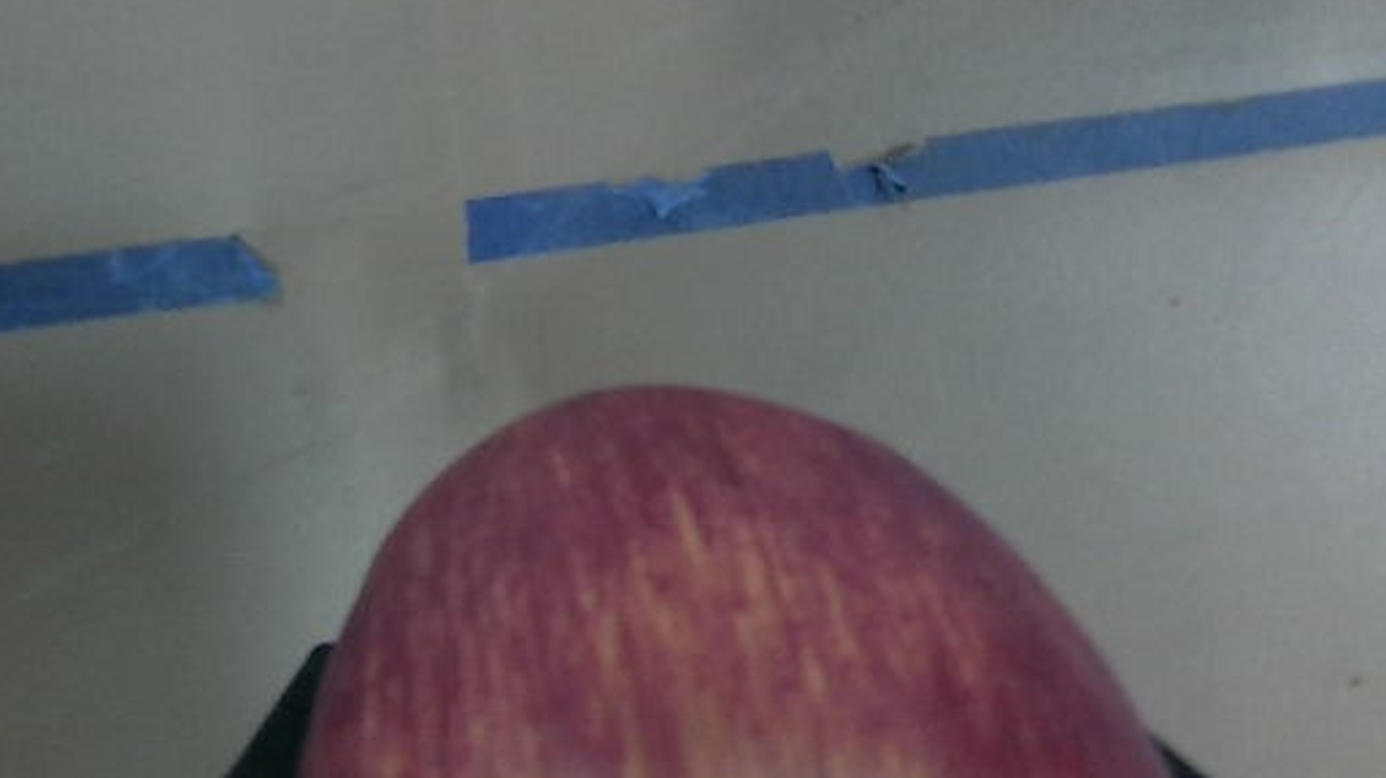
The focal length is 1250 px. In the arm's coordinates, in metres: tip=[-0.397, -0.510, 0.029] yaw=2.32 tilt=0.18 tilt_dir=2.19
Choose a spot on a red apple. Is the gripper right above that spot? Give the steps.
Red apple: pixel (682, 628)
Where the gripper would land: (605, 542)
Gap right in the image ~ -0.009 m, after correcting for the viewing angle (in raw pixels, the point is right of the landing spot)
Gap up in the image ~ 0.027 m, after correcting for the viewing angle (in raw pixels, the point is below the landing spot)
Image right, in the arm's axes = (cos(yaw), sin(yaw)) = (cos(2.32), sin(2.32)) = (-0.681, 0.732)
Image up, in the arm's axes = (-sin(yaw), cos(yaw)) = (-0.732, -0.681)
Move = gap right * image right + gap up * image up = -0.009 * (-0.681, 0.732) + 0.027 * (-0.732, -0.681) = (-0.014, -0.025) m
Goal = tip + move = (-0.397, -0.510) + (-0.014, -0.025) = (-0.411, -0.535) m
Distance to move = sqrt((-0.014)**2 + (-0.025)**2) = 0.029 m
Lined up (within 0.02 m)? 0.029 >= 0.02, so no
